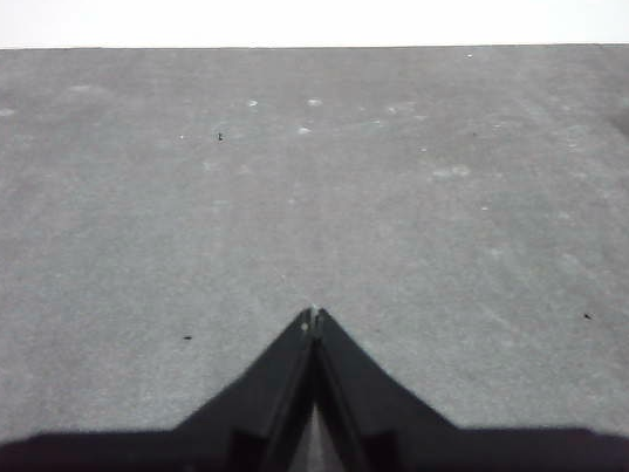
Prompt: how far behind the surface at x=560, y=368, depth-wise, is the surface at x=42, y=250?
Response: About 7.1 cm

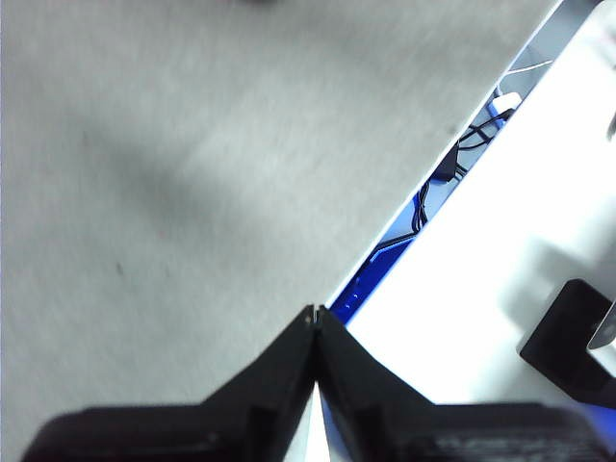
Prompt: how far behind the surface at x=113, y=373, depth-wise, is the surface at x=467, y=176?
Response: About 5.5 cm

